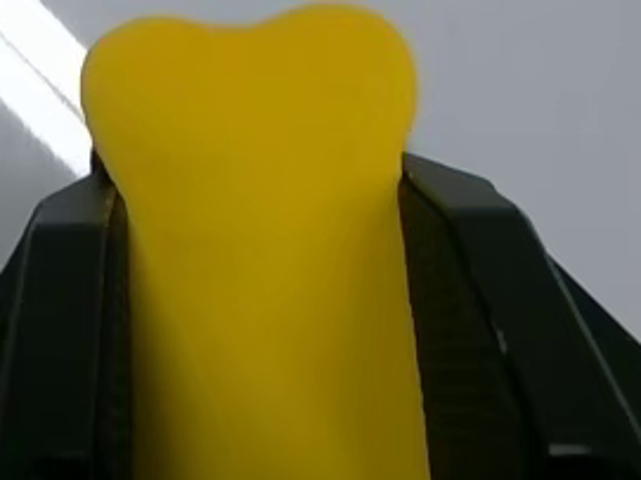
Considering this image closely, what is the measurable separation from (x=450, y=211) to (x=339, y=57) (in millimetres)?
24

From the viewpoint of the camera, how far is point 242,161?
0.094m

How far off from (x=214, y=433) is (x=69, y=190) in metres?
0.028

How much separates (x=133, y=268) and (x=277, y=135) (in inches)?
0.79

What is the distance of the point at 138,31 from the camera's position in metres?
0.097

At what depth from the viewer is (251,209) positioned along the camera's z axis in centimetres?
9.3

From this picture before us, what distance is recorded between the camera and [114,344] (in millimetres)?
70

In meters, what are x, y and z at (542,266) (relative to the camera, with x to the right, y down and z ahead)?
(0.017, 0.002, 0.079)

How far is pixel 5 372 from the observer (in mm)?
66

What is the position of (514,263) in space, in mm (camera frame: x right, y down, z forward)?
(15, 2, 79)

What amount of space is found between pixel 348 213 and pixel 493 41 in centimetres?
3.9

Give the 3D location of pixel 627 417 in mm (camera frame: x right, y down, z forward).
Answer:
(21, 12, 70)

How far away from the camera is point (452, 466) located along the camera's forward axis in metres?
0.082

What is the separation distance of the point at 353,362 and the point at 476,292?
19mm

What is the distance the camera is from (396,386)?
91mm

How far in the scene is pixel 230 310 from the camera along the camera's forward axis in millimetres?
90

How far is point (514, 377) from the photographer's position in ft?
0.228
